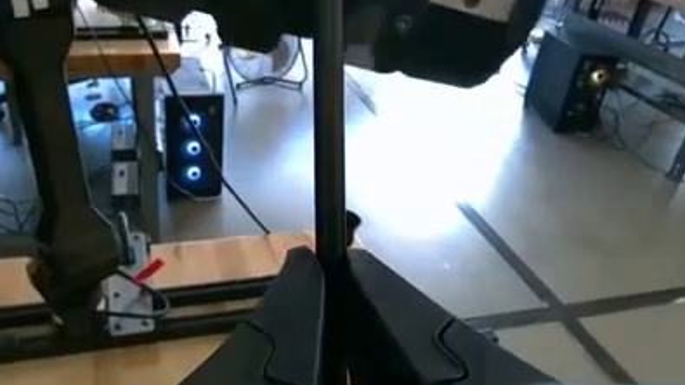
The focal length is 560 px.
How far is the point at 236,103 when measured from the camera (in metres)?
3.34

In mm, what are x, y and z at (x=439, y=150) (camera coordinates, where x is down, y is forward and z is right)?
(-239, 3231, 534)

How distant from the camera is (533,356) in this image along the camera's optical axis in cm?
195.9

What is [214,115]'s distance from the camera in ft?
7.66

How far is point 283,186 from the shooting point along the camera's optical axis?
102.94 inches

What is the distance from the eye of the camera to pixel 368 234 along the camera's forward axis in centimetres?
243.1

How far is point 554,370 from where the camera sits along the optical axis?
1.92 metres

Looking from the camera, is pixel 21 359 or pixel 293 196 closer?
pixel 21 359

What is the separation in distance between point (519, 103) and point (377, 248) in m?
2.14

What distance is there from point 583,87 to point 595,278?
61.95 inches

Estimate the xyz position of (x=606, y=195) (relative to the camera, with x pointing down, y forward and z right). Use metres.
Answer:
(0.012, 3.018, 1.339)

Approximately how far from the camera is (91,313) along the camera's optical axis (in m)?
0.63

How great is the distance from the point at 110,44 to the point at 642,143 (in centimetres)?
320.1

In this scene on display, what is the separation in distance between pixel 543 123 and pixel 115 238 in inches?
137.69

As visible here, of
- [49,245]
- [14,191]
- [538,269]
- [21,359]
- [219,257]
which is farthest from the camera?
[538,269]

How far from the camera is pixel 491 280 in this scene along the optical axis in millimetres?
2299

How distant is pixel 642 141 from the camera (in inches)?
140.46

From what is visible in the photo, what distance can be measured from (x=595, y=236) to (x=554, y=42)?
154.8 centimetres

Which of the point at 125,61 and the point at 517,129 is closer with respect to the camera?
the point at 125,61

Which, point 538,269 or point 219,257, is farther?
point 538,269

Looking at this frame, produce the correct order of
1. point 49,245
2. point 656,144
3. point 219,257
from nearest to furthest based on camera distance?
point 49,245 < point 219,257 < point 656,144

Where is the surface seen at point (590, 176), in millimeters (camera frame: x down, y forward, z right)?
(-90, 3167, 1324)

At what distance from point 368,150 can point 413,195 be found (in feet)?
1.54
